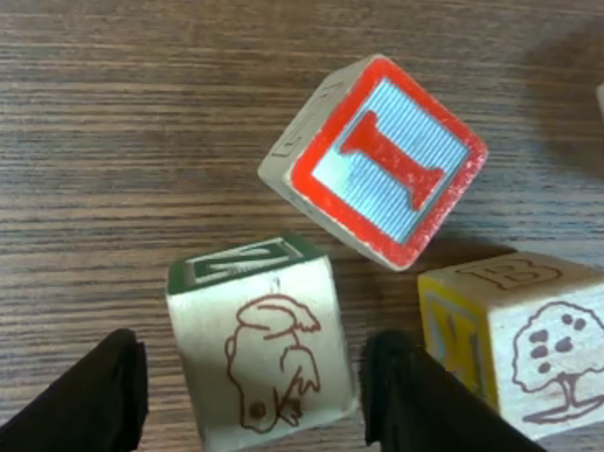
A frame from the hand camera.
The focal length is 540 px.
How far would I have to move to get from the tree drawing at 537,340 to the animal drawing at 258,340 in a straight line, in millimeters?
56 mm
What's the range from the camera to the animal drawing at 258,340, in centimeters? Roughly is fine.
9 cm
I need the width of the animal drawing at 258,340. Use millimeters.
16 mm
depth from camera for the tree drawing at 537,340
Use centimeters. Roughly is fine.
10 cm
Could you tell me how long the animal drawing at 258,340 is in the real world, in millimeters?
24 mm
